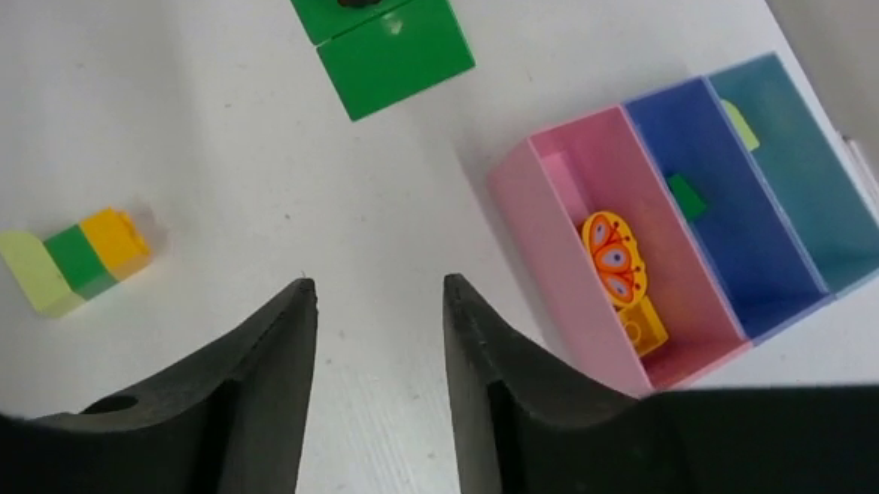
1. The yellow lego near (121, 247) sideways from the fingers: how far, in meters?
0.146 meters to the left or so.
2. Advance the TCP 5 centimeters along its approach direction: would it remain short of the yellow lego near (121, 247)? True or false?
True
